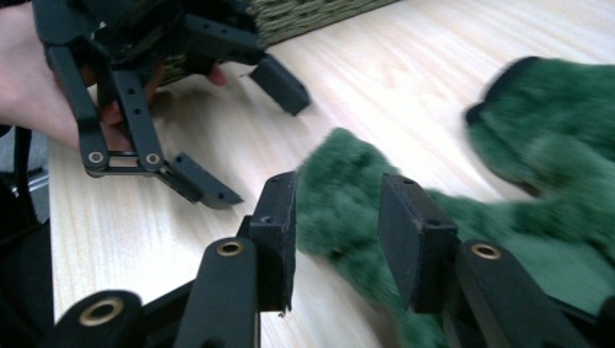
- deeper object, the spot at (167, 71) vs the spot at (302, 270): spot at (167, 71)
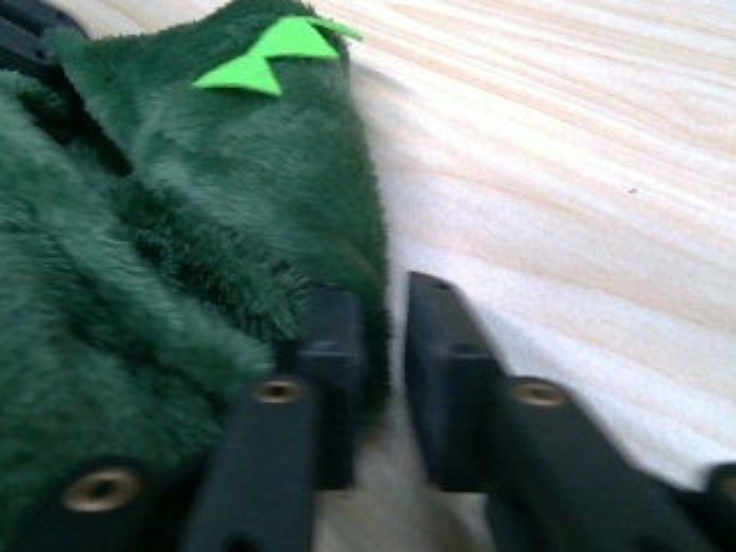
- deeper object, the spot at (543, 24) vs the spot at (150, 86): spot at (543, 24)
